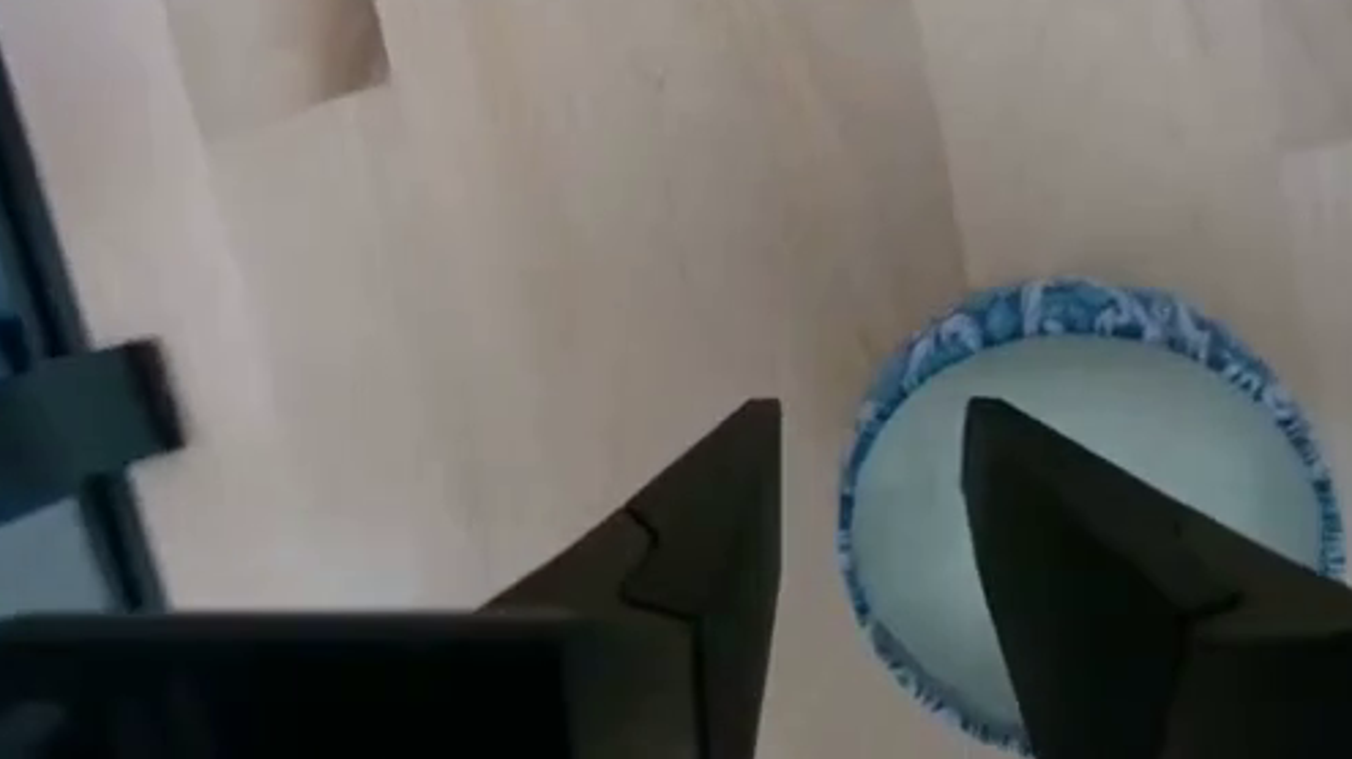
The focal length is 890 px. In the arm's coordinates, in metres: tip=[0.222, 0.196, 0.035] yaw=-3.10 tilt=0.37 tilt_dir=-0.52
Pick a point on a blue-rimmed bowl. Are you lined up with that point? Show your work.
Blue-rimmed bowl: at (1189, 430)
Going straight down, the gripper lands at: (881, 413)
Error right in the picture ≈ 0.039 m
Error up in the picture ≈ -0.001 m
Picture right, in the arm's axes = (cos(yaw), sin(yaw)) = (cos(-3.10), sin(-3.10)) = (-0.999, -0.042)
Picture up, in the arm's axes = (-sin(yaw), cos(yaw)) = (0.042, -0.999)
Move = error right × picture right + error up × picture up = 0.039 × (-0.999, -0.042) + (-0.001) × (0.042, -0.999) = (-0.039, -0.001) m
New position = tip + move = (0.222, 0.196) + (-0.039, -0.001) = (0.183, 0.195) m
Length of the move = √((-0.039)² + (-0.001)²) = 0.039 m
Lined up (within 0.02 m)? 0.039 ≥ 0.02, so no
